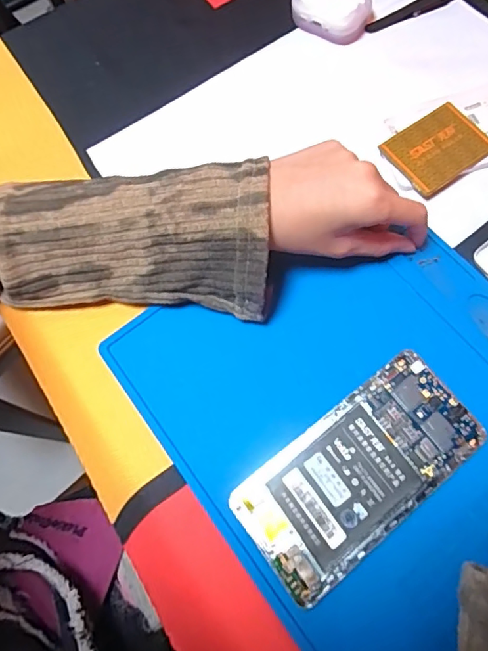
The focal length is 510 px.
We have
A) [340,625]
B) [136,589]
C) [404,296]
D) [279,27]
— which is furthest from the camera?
[136,589]

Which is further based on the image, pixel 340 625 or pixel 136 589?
pixel 136 589

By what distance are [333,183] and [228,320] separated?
117 millimetres

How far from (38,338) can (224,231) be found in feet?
0.508

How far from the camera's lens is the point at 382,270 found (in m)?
0.339

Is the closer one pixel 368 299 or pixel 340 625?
pixel 340 625

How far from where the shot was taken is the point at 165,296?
338mm

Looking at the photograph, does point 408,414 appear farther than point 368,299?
No

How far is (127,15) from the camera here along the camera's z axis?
1.472 ft

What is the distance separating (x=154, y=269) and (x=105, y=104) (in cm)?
18.5

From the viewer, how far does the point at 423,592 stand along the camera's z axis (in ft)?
0.928

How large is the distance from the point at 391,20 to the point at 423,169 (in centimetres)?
16.8

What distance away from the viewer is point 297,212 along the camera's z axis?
0.294 meters

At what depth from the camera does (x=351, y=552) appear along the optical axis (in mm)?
289

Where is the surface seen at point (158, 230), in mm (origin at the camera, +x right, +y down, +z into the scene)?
(-49, -59, 307)

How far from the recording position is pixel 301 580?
287 mm

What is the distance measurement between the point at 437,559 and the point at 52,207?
0.993 ft

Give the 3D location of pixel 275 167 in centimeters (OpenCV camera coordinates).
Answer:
(2.1, -10.0, 30.5)

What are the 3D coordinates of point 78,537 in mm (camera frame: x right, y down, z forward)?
(-143, 184, 505)

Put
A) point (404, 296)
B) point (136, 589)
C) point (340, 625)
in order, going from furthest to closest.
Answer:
point (136, 589) → point (404, 296) → point (340, 625)

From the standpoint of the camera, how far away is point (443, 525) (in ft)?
0.951

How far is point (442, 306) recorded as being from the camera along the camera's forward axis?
1.082 feet

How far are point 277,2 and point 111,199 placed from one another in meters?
0.271
